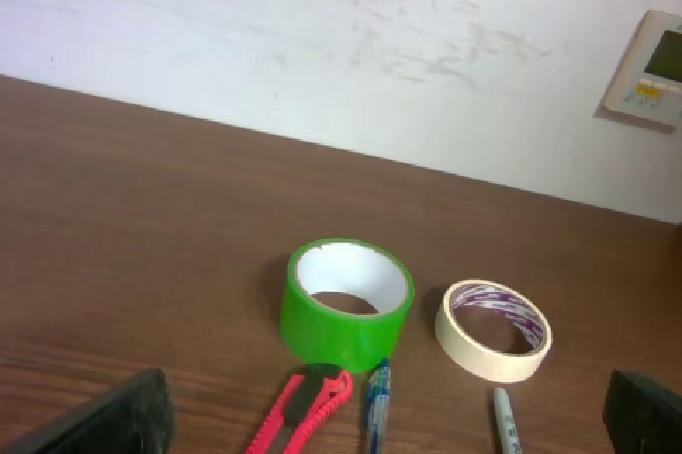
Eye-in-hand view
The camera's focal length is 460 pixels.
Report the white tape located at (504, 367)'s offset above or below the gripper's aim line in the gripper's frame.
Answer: 6.3 inches down
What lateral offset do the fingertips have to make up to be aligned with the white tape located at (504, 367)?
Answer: 3.1 inches right
